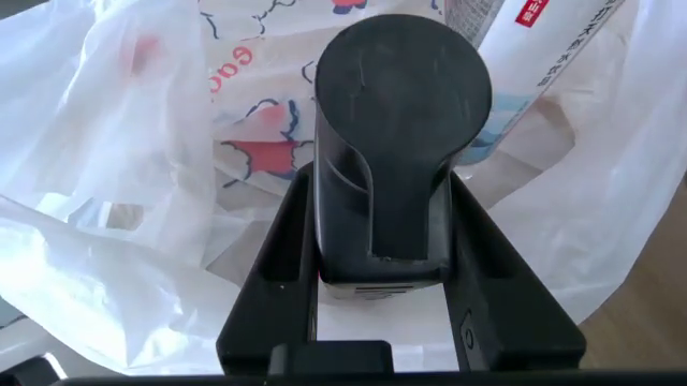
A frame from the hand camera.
Query: Between the spot at pixel (x=632, y=311) and the bottle located at (x=537, y=43), which is nearer the lens? Answer in a sentence.
Result: Checking the bottle located at (x=537, y=43) against the spot at pixel (x=632, y=311), the one with less depth is the bottle located at (x=537, y=43).
Query: Can you tell if the dark container located at (x=403, y=129) is more than 1 inch away from the camera? Yes or no?
Result: Yes.
Query: Is it the case that the spot at pixel (x=657, y=119) lies farther from the camera than the spot at pixel (x=599, y=63)? Yes or no?
Result: No.
Query: does the spot at pixel (x=250, y=133) sit closer to the lens than the spot at pixel (x=616, y=216) does
Yes or no?
Result: No.
Query: Report the point-to-point distance between the dark container located at (x=403, y=129) and the bottle located at (x=537, y=43). Answer in a sentence.
Result: A string stretched from the dark container located at (x=403, y=129) to the bottle located at (x=537, y=43) would measure 3.8 inches.
Query: Estimate depth: the spot at pixel (x=597, y=358). Answer in a sentence.
Result: From the viewpoint of this photo, the spot at pixel (x=597, y=358) is 7.6 inches away.
Query: Work out how far the spot at pixel (x=592, y=357) is from the camera's viewpoint. Answer in a sentence.
Result: From the viewpoint of this photo, the spot at pixel (x=592, y=357) is 7.7 inches away.
